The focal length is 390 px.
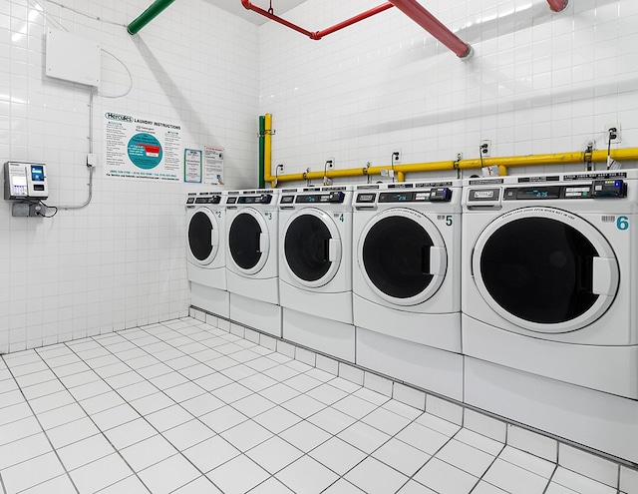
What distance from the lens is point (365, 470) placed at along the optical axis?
168cm

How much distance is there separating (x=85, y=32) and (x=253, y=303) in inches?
106

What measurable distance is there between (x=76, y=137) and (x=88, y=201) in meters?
0.53

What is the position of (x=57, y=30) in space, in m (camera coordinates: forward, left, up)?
(3.09, 2.08, 1.72)

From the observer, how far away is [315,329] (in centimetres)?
279

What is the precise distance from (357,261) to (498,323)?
2.86ft

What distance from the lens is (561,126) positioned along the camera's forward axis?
8.29ft

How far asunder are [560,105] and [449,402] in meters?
2.01

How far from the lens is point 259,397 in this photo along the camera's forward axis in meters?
2.32

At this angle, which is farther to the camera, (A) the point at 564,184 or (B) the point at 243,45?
(B) the point at 243,45

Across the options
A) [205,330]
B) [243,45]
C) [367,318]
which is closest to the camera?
[367,318]

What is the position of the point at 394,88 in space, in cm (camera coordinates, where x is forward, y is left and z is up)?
(334, -65, 136)

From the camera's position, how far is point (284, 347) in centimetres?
301

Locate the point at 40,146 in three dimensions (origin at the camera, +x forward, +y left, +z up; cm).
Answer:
(307, 220, 79)

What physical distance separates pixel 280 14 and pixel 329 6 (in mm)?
784

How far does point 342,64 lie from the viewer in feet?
12.2

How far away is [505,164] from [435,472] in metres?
1.99

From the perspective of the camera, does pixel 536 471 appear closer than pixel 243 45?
Yes

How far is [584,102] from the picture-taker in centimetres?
244

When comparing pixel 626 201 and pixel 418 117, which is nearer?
pixel 626 201

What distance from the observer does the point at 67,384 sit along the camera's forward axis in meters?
2.46

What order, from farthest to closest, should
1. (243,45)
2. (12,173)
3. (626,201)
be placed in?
(243,45), (12,173), (626,201)

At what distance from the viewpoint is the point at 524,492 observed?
61.1 inches
